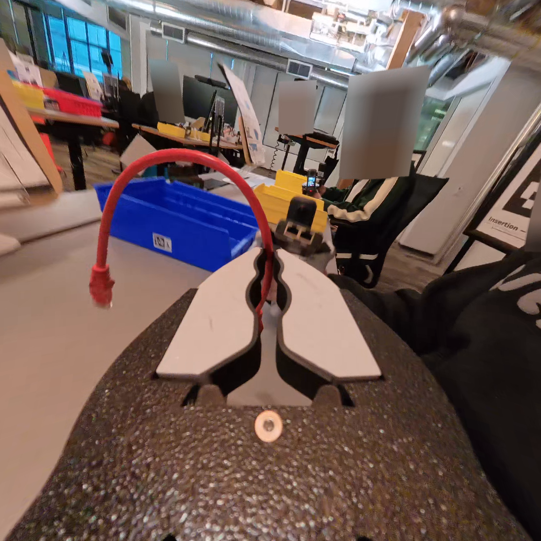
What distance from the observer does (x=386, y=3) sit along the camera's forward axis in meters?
2.564

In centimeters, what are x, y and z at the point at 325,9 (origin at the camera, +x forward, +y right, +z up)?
(403.6, 98.0, 464.8)

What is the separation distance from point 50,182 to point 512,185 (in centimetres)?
101.2

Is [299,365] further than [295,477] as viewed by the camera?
Yes

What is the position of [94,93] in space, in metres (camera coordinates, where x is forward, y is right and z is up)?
(4.339, -3.364, 3.385)

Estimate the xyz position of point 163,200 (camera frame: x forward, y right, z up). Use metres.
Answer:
(0.627, -0.296, 0.193)

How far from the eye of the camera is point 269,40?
15.990ft

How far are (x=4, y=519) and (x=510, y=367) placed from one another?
0.450 m

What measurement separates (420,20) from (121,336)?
454.5cm

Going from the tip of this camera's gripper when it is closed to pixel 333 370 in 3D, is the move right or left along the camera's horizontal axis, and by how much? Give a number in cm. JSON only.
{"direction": "right", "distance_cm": 1.8}

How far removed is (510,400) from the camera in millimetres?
228

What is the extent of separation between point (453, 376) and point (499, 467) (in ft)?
0.285

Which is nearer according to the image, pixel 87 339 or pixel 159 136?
pixel 87 339

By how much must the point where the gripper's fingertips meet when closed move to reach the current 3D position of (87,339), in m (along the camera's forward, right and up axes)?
(0.132, -0.221, -0.094)

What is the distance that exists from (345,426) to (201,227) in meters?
0.406

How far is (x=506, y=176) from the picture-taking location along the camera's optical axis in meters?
0.606

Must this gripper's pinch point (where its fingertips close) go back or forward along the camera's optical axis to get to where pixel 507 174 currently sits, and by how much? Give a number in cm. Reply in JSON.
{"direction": "forward", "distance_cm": 46.0}

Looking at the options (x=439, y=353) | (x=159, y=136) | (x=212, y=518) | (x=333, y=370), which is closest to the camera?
(x=212, y=518)

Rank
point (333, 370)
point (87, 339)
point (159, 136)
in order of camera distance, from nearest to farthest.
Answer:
point (333, 370), point (87, 339), point (159, 136)

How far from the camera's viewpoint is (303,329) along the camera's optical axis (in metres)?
0.076

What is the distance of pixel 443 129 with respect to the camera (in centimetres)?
390.0

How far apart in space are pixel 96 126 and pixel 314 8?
4.951 m

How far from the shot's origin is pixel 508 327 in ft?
0.886

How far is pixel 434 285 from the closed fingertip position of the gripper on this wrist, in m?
0.392

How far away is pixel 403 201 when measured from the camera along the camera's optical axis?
1123 millimetres

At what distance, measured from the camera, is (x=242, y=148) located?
186.61 inches
